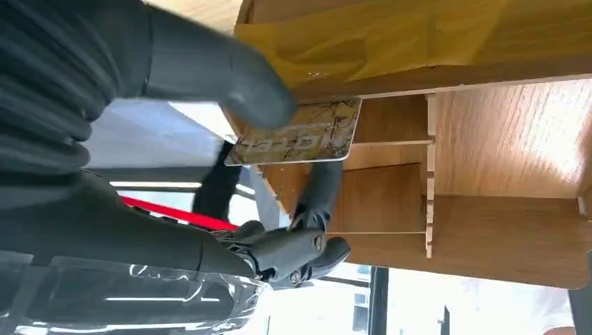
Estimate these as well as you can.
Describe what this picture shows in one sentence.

A black robot hand is at a flat card with lettering on it, beside a wooden unit with compartments, in a bright room.

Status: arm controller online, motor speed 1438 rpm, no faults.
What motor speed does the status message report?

The reported motor speed is 1438 rpm.

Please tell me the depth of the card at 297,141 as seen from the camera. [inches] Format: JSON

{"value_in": 4.7}

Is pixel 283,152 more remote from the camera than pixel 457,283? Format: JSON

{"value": false}

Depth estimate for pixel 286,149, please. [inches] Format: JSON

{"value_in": 4.6}

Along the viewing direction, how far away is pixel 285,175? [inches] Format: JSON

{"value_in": 8.5}

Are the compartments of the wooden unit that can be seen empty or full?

They look empty.

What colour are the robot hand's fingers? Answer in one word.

Black

